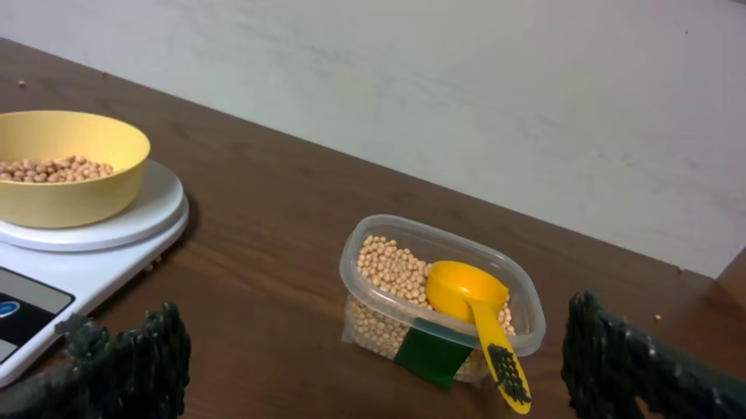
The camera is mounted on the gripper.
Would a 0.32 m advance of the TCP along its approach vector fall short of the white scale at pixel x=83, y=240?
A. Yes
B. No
B. No
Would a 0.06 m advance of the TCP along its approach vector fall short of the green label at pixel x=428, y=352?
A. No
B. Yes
B. Yes
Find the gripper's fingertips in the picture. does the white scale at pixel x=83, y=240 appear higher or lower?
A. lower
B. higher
B. higher
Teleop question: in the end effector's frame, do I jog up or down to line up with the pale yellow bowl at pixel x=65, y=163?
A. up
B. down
B. down
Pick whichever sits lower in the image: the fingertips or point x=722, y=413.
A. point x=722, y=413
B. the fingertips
A. point x=722, y=413
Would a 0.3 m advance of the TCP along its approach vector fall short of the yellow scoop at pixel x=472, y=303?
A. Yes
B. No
B. No
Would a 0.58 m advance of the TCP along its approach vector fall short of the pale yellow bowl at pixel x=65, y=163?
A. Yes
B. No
B. No
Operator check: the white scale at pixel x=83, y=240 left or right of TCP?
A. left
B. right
A. left
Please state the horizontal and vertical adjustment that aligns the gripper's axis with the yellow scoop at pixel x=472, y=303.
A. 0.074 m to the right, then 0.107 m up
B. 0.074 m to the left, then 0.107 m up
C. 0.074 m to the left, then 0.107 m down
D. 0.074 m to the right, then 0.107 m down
D. 0.074 m to the right, then 0.107 m down
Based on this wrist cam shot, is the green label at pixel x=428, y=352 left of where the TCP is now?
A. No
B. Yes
A. No
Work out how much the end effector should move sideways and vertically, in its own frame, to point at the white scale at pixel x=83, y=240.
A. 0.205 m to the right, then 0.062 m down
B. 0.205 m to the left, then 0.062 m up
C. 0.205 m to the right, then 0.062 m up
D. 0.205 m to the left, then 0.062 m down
D. 0.205 m to the left, then 0.062 m down
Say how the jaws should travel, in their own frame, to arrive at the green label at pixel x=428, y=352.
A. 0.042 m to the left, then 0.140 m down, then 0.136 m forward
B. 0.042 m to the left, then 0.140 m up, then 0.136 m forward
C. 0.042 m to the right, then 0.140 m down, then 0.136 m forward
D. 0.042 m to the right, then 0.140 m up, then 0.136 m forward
C. 0.042 m to the right, then 0.140 m down, then 0.136 m forward
